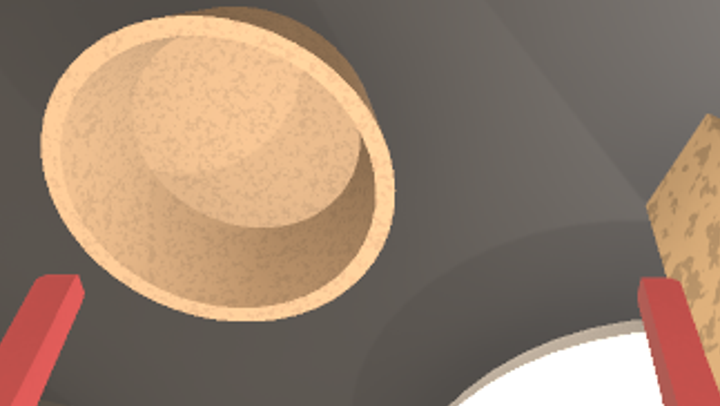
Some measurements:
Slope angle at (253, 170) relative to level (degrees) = 0°
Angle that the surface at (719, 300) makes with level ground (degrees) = 90°
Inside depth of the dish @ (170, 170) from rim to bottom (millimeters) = 20 millimeters
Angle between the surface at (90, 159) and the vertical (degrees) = 16°
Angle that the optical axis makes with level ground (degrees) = 56°
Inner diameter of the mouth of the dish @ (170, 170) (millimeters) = 58 millimeters
